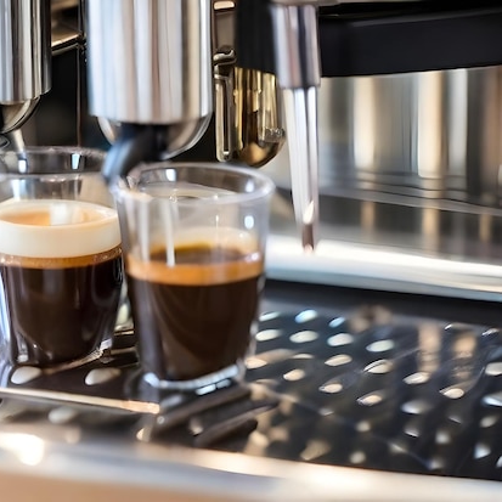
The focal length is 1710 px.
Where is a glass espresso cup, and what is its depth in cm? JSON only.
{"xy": [193, 268], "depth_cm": 67.6}
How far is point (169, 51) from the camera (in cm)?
63.7
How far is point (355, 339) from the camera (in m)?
0.742
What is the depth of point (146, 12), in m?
0.633
